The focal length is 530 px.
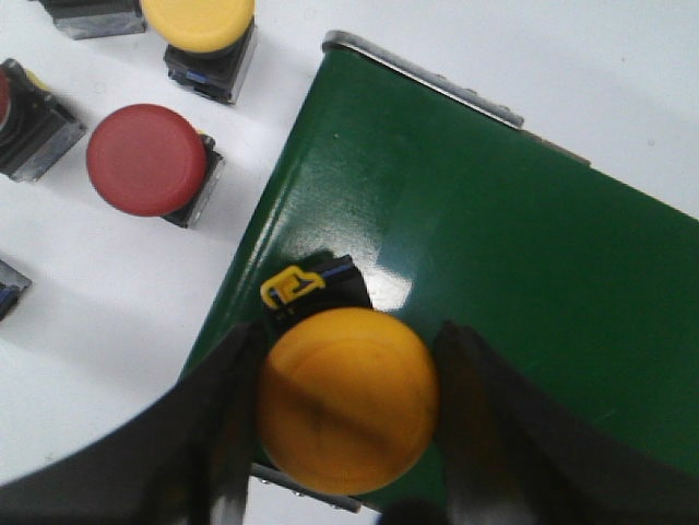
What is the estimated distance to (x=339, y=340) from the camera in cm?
11.5

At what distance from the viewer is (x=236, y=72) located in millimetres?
231

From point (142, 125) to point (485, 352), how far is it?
13.6 centimetres

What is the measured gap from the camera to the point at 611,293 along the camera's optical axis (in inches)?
8.33

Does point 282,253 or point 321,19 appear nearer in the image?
point 282,253

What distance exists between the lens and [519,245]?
206 mm

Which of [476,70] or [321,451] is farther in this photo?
[476,70]

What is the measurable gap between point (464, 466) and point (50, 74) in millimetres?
246

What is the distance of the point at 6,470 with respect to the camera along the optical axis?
24.4 centimetres

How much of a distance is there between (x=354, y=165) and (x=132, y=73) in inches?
5.03

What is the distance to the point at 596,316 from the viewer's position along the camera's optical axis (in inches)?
8.30

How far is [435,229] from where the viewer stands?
0.20 meters

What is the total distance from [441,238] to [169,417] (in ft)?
0.46

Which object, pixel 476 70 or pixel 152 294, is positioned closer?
pixel 152 294

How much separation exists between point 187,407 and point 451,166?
0.477 feet

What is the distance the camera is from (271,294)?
5.92 inches

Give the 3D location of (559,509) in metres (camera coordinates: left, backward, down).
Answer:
(-0.026, -0.066, 0.033)

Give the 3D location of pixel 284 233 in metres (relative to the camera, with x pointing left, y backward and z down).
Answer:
(0.024, -0.194, -0.002)

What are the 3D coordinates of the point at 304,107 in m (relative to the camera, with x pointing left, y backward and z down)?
(0.017, -0.202, -0.049)

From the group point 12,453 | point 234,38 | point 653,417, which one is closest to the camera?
point 234,38

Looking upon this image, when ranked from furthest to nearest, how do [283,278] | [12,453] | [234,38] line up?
[12,453] > [234,38] > [283,278]

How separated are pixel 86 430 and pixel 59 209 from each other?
103 millimetres

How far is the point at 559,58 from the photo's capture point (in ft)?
0.93
